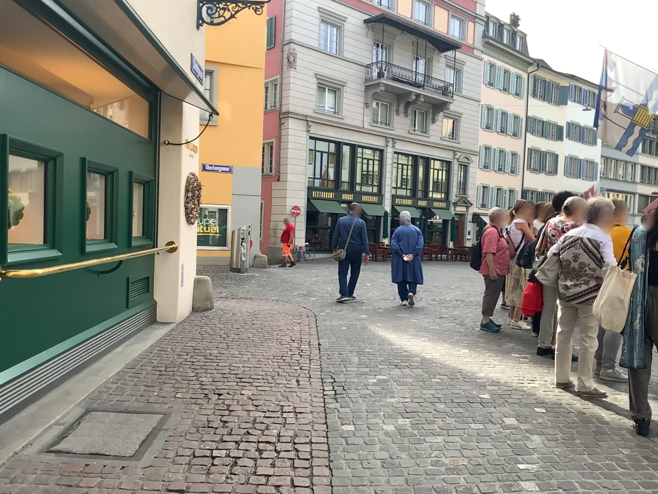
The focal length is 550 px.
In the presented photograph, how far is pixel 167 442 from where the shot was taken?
3270 mm

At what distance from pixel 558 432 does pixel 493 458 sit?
0.63 m

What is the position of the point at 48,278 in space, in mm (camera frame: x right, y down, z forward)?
(-1990, 222, 3967)

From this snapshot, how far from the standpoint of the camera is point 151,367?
475cm

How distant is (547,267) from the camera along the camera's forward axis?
4.59m

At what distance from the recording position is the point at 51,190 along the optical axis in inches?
168

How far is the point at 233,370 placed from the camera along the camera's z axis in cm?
478

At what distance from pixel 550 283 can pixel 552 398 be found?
1021 mm

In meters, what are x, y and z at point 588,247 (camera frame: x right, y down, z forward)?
(2.06, 0.00, 4.25)

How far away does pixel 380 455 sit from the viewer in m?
3.19

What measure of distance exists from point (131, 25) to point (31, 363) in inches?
92.8

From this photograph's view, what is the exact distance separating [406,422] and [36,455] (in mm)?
2245

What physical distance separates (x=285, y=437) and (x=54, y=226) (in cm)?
246

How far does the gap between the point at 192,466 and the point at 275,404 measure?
1082mm

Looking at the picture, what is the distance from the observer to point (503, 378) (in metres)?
4.64

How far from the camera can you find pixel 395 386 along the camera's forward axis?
4.47 m

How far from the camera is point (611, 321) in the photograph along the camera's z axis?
3639 millimetres

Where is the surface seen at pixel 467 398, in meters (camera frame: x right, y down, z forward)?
(1.09, 1.14, 4.14)
